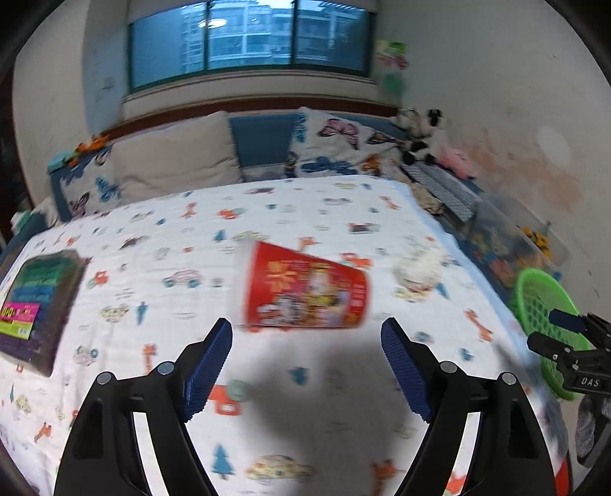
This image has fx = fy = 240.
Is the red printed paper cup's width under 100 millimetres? Yes
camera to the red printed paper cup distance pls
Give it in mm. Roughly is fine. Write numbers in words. One hundred eighty-four millimetres
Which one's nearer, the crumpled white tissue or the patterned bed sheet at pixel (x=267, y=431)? The patterned bed sheet
